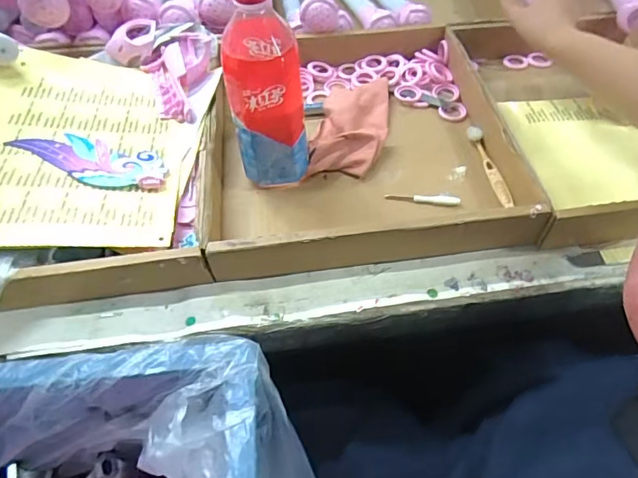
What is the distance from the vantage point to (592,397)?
40.7 cm

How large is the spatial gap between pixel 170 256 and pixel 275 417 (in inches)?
6.91

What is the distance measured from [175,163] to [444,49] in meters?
0.429

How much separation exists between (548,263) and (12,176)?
563 mm

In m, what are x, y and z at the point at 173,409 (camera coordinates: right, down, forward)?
(-0.121, 0.142, 0.397)

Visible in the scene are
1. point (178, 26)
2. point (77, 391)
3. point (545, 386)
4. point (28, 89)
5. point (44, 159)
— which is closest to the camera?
point (77, 391)

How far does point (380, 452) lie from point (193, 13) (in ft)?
2.025

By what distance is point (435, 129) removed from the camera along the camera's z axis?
2.009 feet

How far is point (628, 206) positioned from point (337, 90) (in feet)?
1.300

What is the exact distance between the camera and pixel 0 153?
1.687ft

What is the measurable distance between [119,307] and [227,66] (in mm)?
257

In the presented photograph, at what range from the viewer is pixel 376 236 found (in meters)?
0.451

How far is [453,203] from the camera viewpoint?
0.523 meters

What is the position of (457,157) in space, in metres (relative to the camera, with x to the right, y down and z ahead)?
(0.175, -0.102, 0.577)

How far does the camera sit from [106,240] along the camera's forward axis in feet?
1.493

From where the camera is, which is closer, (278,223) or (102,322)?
(102,322)

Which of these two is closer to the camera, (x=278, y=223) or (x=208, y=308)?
(x=208, y=308)

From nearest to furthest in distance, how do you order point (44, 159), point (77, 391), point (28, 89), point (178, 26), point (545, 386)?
1. point (77, 391)
2. point (545, 386)
3. point (44, 159)
4. point (28, 89)
5. point (178, 26)

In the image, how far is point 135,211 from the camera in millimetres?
489

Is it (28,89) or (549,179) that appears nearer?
(549,179)

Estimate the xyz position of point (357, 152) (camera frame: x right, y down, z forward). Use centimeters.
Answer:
(4.8, -10.5, 56.6)

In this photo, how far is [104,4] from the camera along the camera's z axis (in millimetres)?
643

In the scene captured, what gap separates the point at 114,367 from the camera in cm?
41.6
